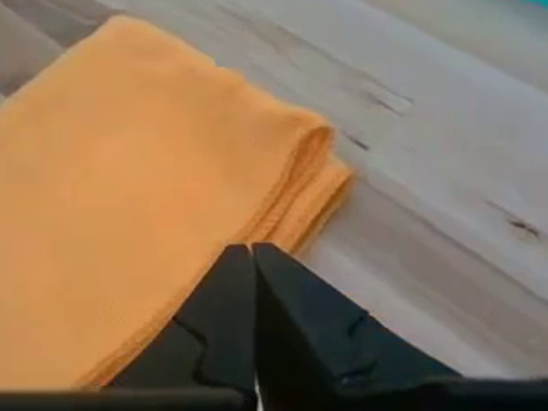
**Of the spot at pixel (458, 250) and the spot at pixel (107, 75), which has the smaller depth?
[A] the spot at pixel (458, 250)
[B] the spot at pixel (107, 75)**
A

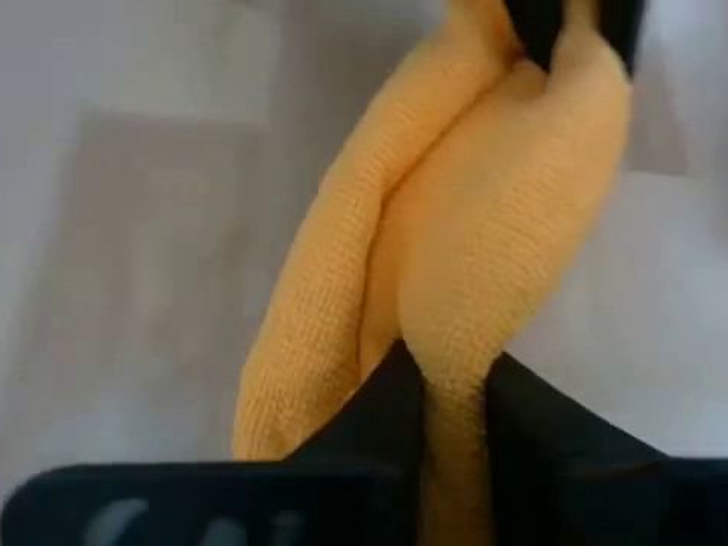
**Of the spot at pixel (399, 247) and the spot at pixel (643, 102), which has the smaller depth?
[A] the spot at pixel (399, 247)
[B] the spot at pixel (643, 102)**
A

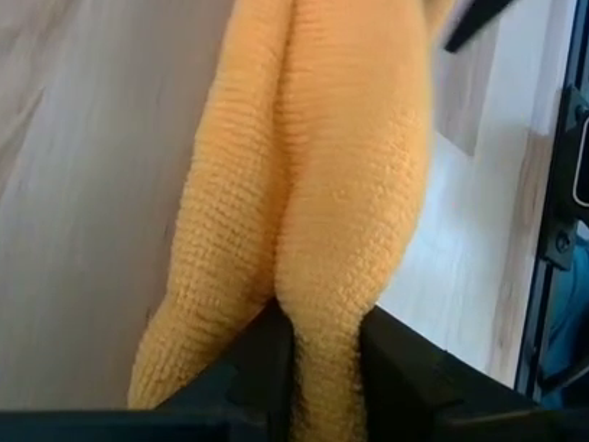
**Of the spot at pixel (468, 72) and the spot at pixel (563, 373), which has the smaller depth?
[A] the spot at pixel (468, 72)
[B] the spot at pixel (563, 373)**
A

